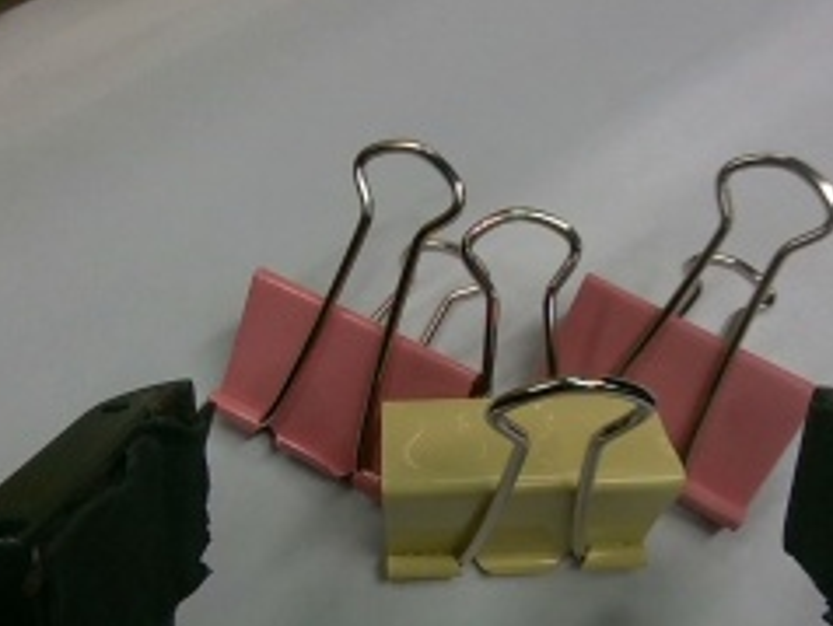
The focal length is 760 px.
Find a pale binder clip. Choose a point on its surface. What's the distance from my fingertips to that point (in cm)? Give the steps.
Where the fingertips would meet: pixel (491, 453), depth ≈ 11.4 cm
Pale binder clip: pixel (516, 484), depth ≈ 10.5 cm
Ahead = object depth - fingertip depth = 10.5 - 11.4 = -0.9 cm
Right of the fingertips ≈ 0.3 cm
Down from the fingertips ≈ 0.4 cm
Total distance = √(ahead² + right² + down²) = √((-0.9)² + 0.3² + 0.4²) = 1.0 cm
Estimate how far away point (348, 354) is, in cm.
12.4
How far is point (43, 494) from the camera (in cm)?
6.8
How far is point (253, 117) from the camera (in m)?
0.17
